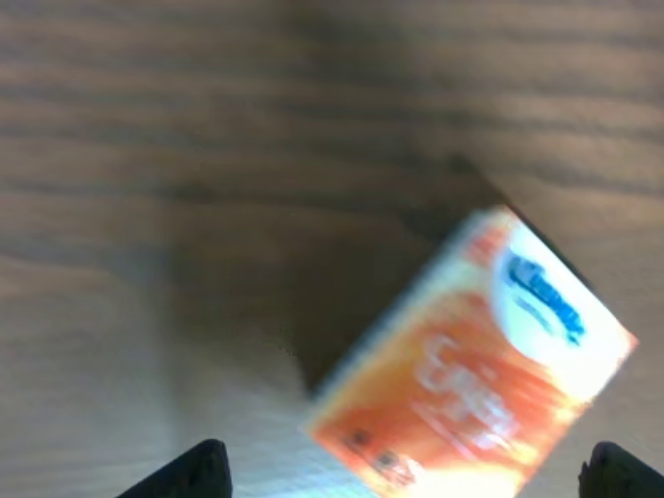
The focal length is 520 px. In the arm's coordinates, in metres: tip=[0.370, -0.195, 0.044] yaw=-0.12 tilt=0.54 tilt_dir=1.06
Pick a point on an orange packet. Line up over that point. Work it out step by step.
Orange packet: pixel (465, 385)
Going straight down, the gripper lands at: (372, 436)
Error right in the picture ≈ 0.022 m
Error up in the picture ≈ 0.012 m
Picture right, in the arm's axes = (cos(yaw), sin(yaw)) = (cos(-0.12), sin(-0.12)) = (0.993, -0.120)
Picture up, in the arm's axes = (-sin(yaw), cos(yaw)) = (0.120, 0.993)
Move = error right · picture right + error up · picture up = 0.022 · (0.993, -0.120) + 0.012 · (0.120, 0.993) = (0.023, 0.009) m
Target = tip + move = (0.370, -0.195) + (0.023, 0.009) = (0.393, -0.186) m
Distance to move = √(0.023² + 0.009²) = 0.025 m
Lined up to begin with (within 0.02 m)? 0.025 ≥ 0.02, so no
